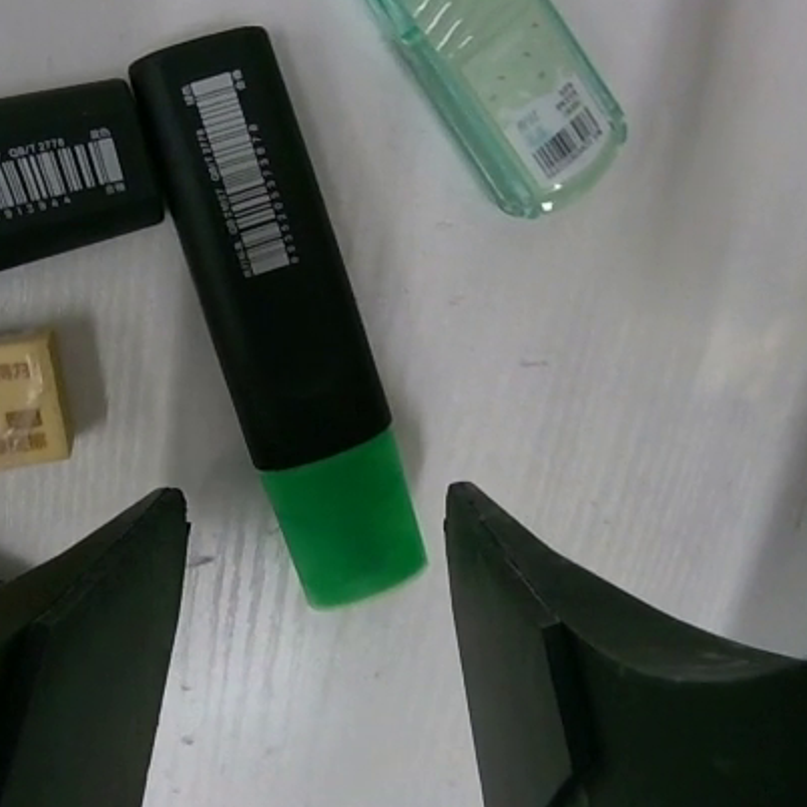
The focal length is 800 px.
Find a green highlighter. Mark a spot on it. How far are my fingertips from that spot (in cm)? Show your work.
Where the fingertips would meet: at (315, 504), depth ≈ 14.9 cm
Green highlighter: at (221, 125), depth ≈ 12.7 cm
Forward = object depth − fingertip depth = 12.7 − 14.9 = -2.2 cm
Right of the fingertips ≈ -1.4 cm
Down from the fingertips ≈ -6.3 cm
Total distance = √(forward² + right² + down²) = √((-2.2)² + (-1.4)² + (-6.3)²) = 6.8 cm
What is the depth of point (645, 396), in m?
0.175
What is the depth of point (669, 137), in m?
0.158
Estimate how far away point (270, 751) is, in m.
0.179
